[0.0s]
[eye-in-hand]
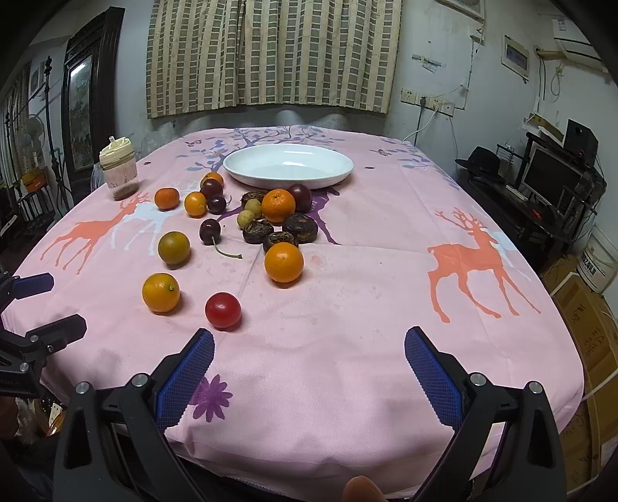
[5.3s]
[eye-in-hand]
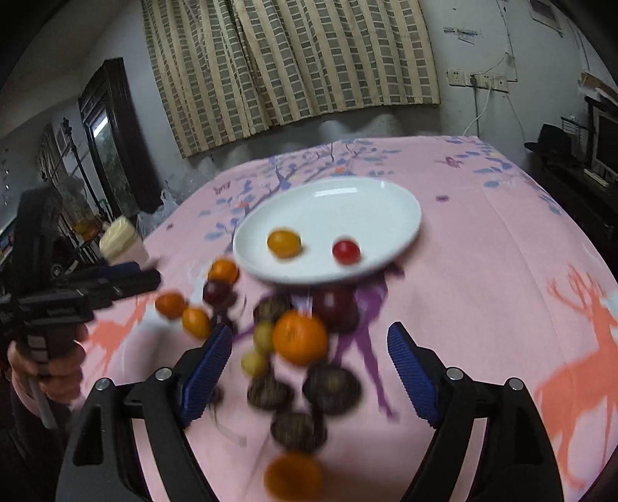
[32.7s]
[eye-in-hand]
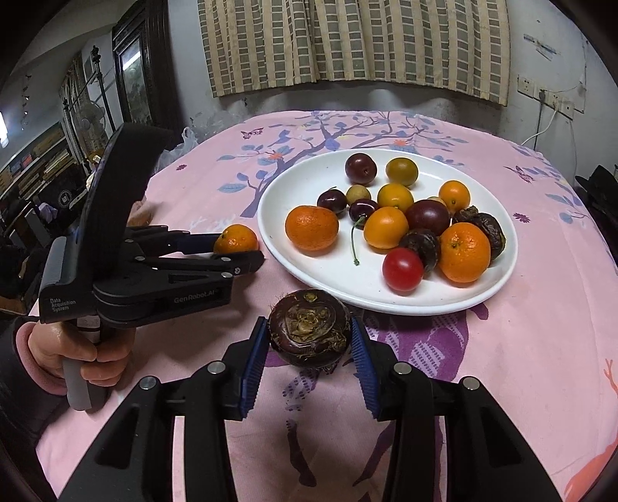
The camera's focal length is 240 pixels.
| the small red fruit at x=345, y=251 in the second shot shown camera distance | 10 inches |
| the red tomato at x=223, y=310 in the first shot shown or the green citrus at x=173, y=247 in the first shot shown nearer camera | the red tomato |
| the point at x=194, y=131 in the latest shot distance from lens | 42 inches |
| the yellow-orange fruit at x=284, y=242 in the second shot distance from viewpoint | 11 inches |
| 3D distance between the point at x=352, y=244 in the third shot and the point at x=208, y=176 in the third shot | 12 inches |
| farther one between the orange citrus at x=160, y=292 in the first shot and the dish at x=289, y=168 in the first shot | the dish |
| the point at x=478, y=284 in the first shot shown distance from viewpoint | 9 inches |
